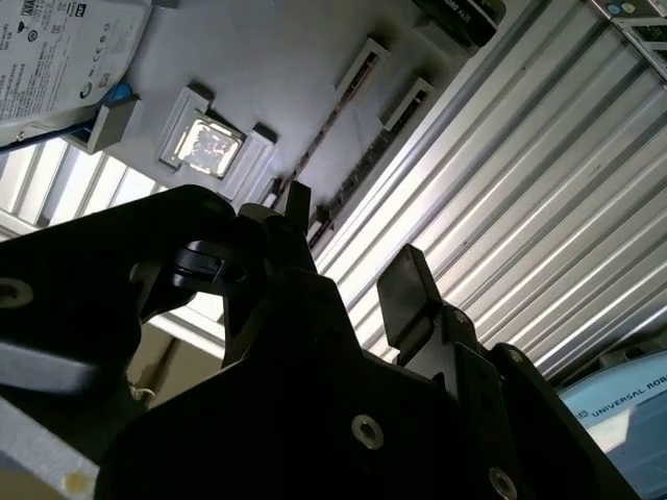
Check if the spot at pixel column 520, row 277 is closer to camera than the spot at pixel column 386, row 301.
Nope.
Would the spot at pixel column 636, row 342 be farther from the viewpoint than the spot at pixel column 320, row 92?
Yep.
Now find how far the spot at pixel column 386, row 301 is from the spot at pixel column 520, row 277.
Around 22.4 centimeters.
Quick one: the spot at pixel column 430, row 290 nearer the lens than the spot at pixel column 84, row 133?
Yep.
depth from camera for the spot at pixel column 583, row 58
Around 25.4 centimeters.
